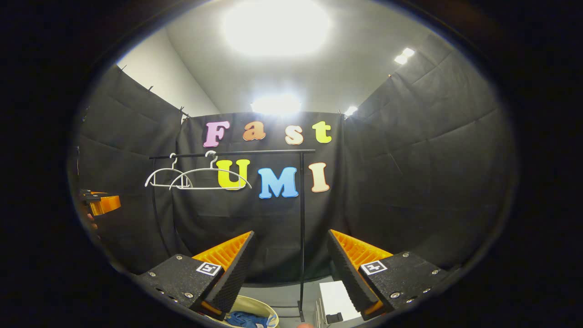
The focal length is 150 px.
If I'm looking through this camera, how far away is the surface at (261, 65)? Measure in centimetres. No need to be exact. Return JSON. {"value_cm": 195}
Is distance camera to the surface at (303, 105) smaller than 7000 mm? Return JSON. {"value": true}
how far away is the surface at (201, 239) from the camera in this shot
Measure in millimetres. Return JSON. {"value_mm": 907}
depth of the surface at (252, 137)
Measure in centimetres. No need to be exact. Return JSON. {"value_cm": 136}
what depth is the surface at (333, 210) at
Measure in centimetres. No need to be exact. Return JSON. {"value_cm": 122}
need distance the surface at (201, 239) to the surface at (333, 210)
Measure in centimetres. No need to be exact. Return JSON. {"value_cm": 120}
